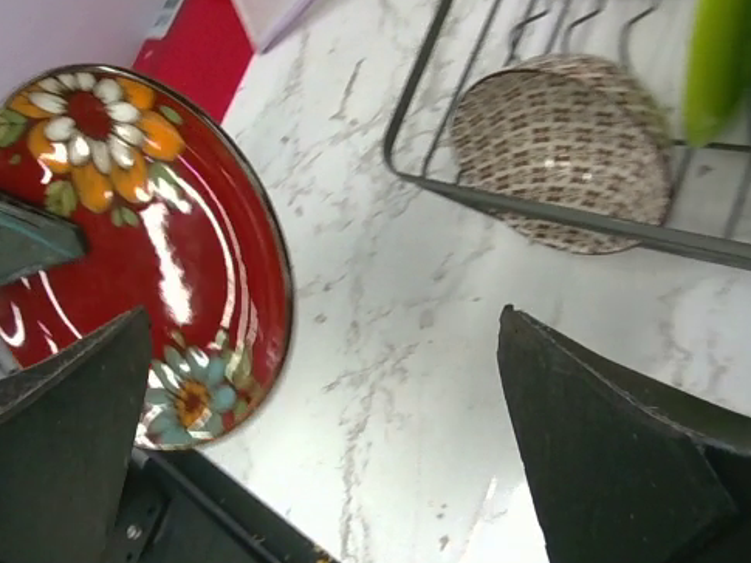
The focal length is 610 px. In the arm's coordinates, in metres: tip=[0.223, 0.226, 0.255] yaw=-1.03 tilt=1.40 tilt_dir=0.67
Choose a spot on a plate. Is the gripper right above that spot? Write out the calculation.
Plate: at (133, 223)
Going straight down, the gripper lands at: (600, 449)
Offset right in the picture ≈ -0.099 m
Offset up in the picture ≈ 0.068 m
Picture right, in the arm's axes = (cos(yaw), sin(yaw)) = (cos(-1.03), sin(-1.03)) = (0.515, -0.857)
Picture up, in the arm's axes = (-sin(yaw), cos(yaw)) = (0.857, 0.515)
Move = offset right · picture right + offset up · picture up = -0.099 · (0.515, -0.857) + 0.068 · (0.857, 0.515) = (0.007, 0.120) m
Goal = tip + move = (0.223, 0.226) + (0.007, 0.120) = (0.230, 0.346) m
Distance to move = √(0.007² + 0.120²) = 0.120 m
Lined up (within 0.02 m)? 0.120 ≥ 0.02, so no
